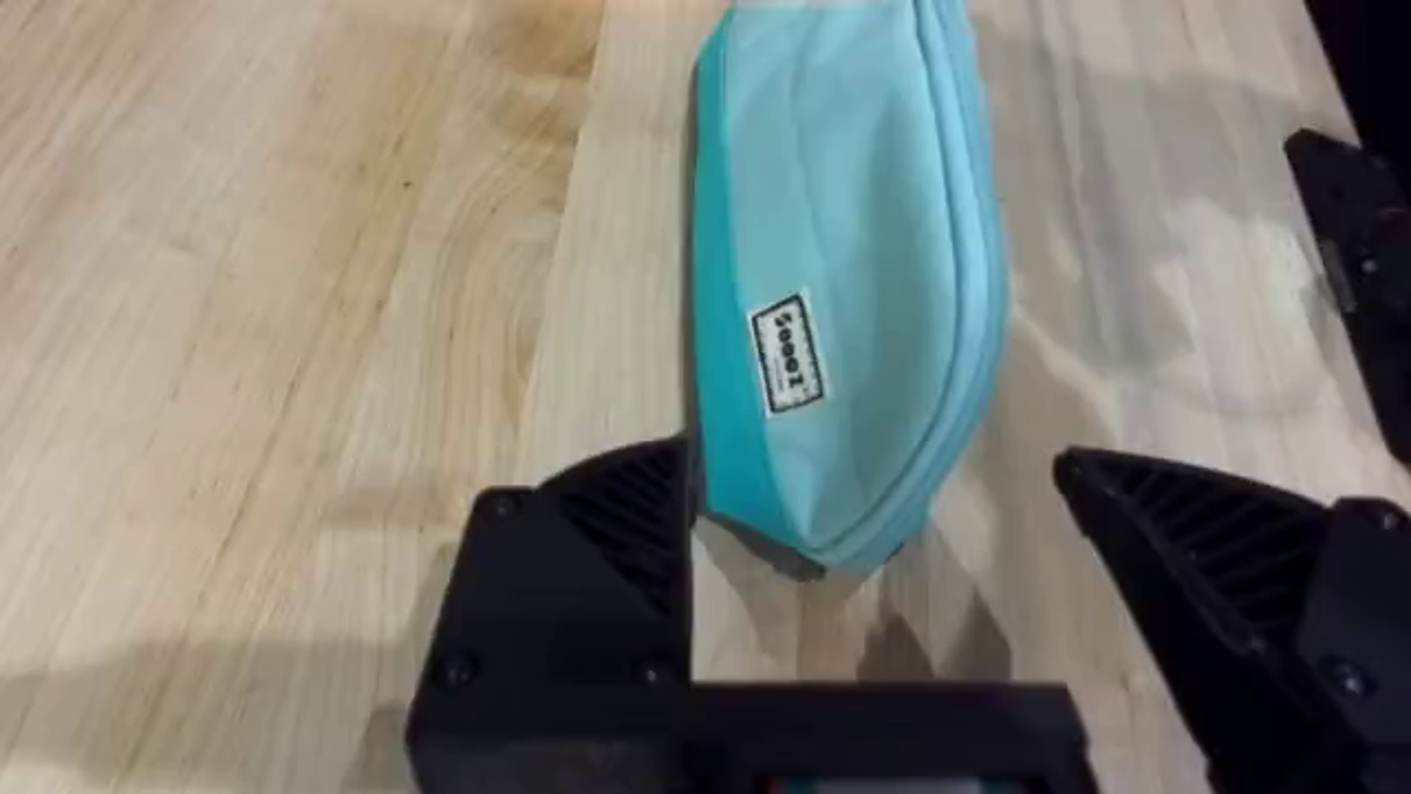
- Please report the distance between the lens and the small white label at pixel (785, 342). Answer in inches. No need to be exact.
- 9 inches.
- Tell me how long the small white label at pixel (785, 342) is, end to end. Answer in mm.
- 32 millimeters.
